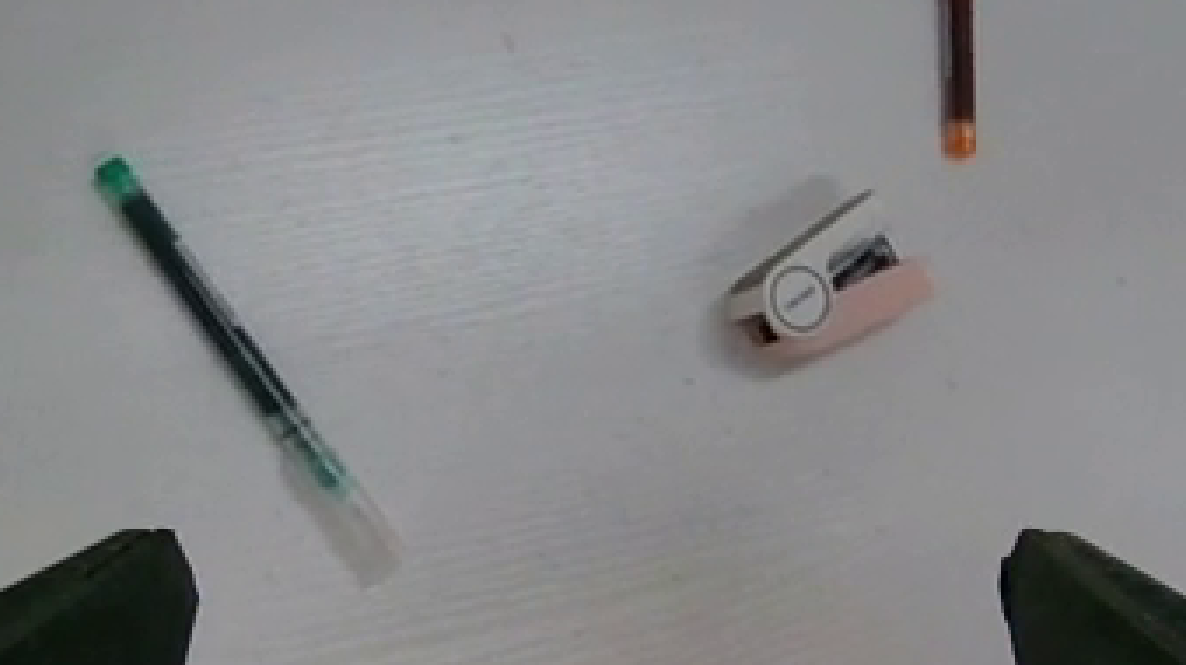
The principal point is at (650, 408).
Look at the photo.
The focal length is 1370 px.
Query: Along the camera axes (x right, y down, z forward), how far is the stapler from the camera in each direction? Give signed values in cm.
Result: (6.1, -4.1, 44.6)
